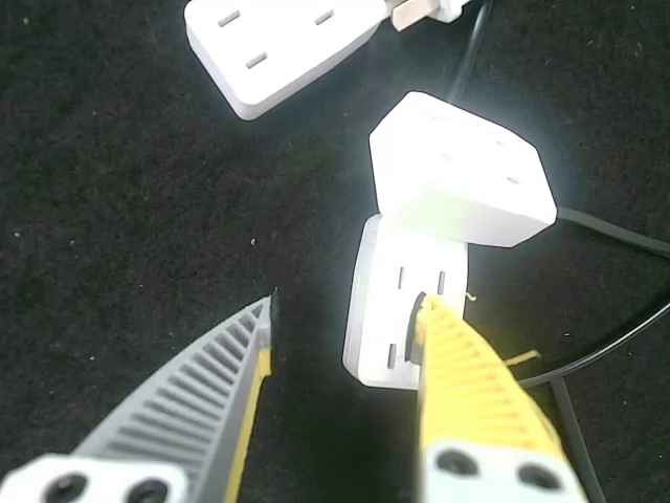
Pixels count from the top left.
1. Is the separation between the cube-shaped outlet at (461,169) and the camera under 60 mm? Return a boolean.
False
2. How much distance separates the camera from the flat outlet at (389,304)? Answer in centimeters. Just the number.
13.3
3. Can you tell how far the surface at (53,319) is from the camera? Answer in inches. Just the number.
5.4
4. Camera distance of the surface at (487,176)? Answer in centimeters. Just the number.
12.2
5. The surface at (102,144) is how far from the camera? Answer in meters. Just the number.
0.139
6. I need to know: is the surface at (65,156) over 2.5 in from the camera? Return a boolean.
True
